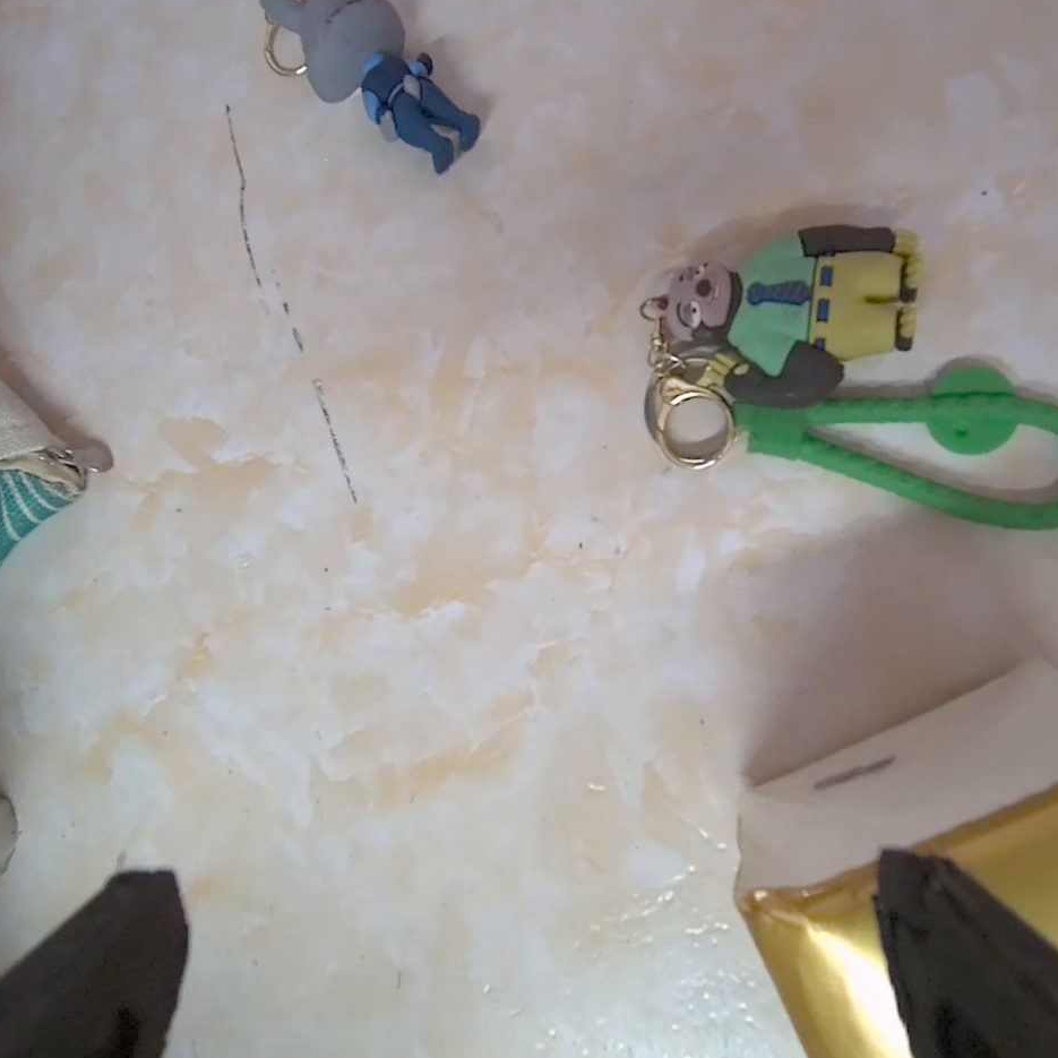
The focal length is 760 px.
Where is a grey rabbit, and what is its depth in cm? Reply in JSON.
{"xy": [349, 26], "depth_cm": 23.7}
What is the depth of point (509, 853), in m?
0.23
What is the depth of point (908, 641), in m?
0.21
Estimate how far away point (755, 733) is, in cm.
21.8
